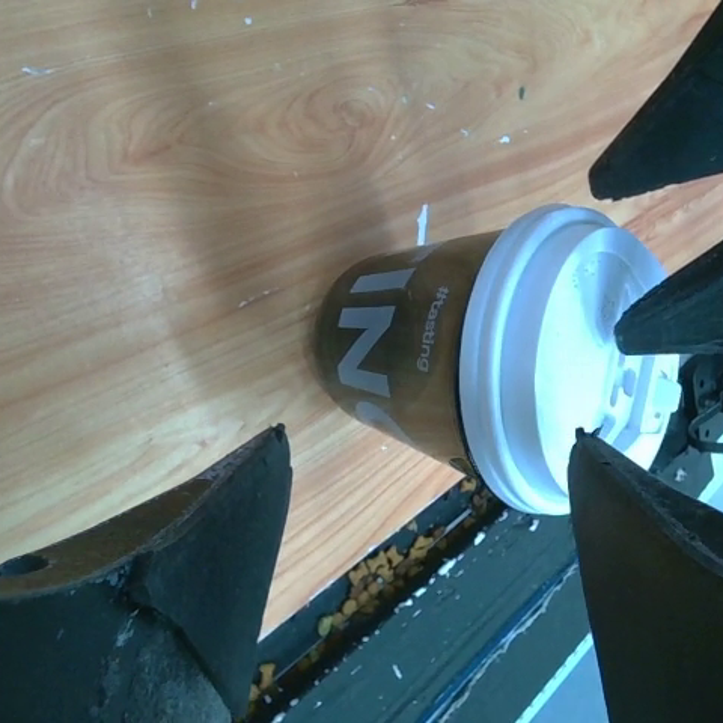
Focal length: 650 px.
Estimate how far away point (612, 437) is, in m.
0.191
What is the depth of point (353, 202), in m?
0.247
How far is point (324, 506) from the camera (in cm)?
25.4
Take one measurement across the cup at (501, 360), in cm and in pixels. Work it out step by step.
Actual size ~ 7.9 cm
Edge pixels: (466, 237), (546, 512)
Size in the image = sqrt((546 - 466)**2 + (512 - 237)**2) = 286 px
